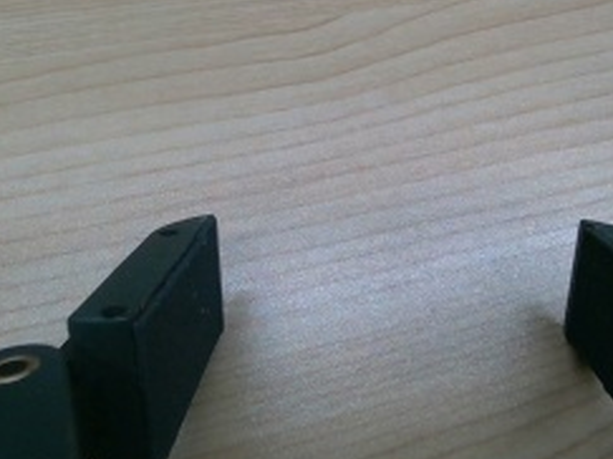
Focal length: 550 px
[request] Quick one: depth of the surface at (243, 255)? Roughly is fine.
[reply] The surface at (243, 255) sits about 12 cm away.
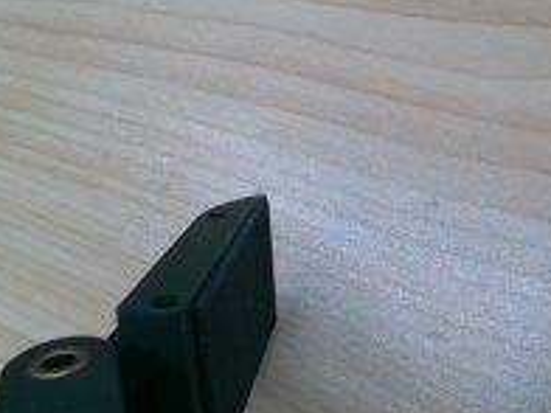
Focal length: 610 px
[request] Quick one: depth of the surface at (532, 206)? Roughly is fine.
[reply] The surface at (532, 206) sits about 11 cm away.
